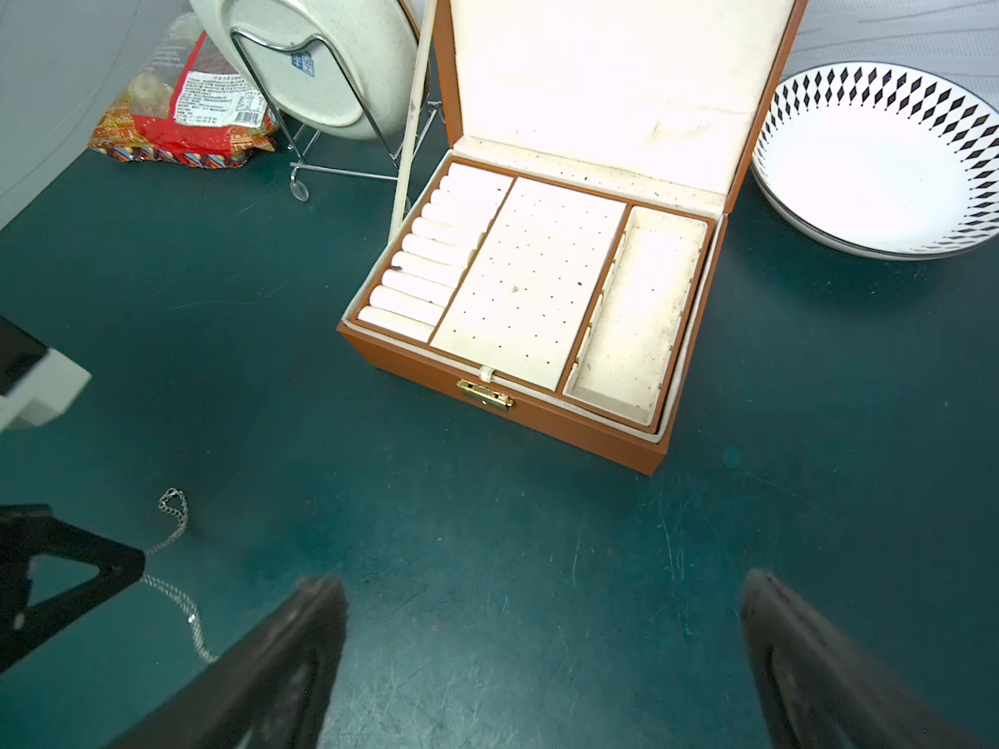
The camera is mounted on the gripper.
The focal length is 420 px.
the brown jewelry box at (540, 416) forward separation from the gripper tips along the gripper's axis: 7 in
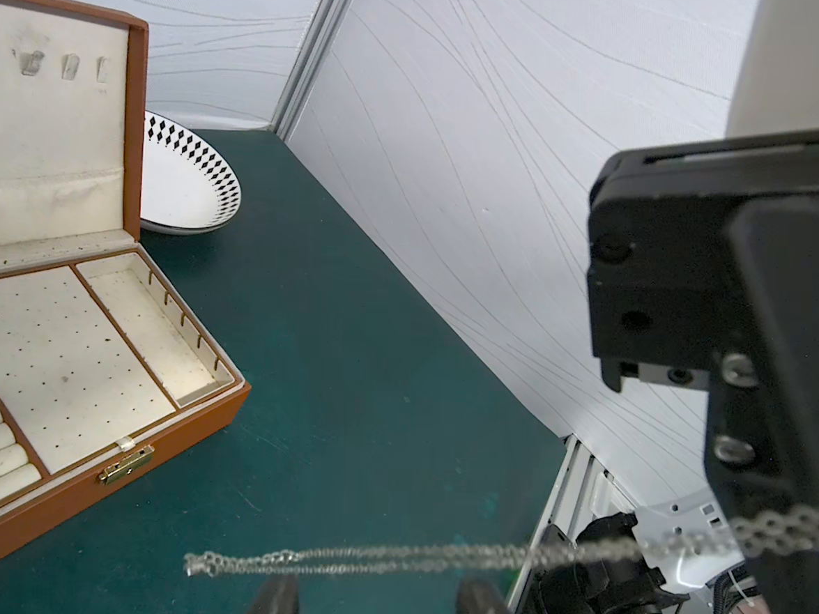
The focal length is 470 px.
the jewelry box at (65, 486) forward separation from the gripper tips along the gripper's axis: 6 in
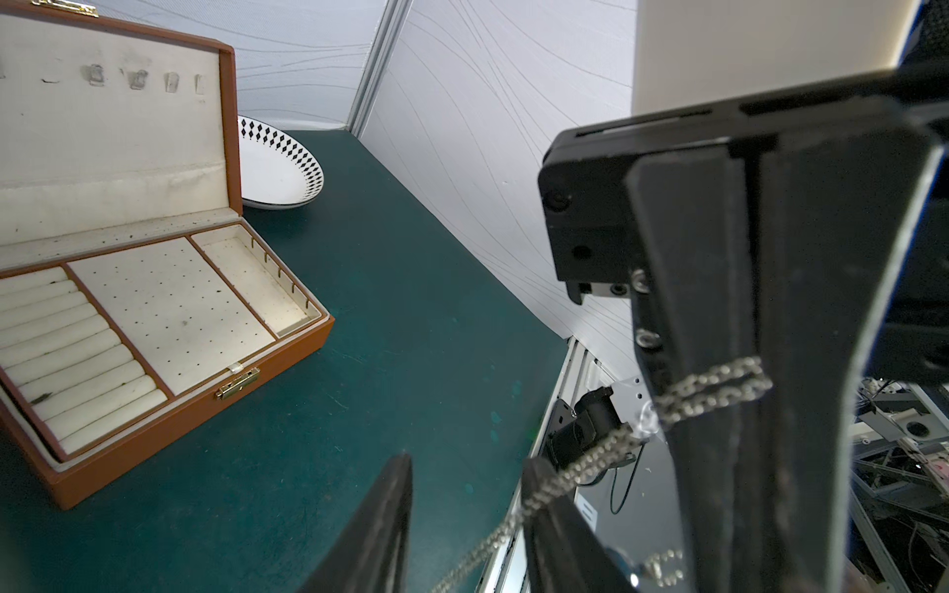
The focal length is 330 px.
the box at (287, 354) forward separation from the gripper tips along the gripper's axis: 9 in
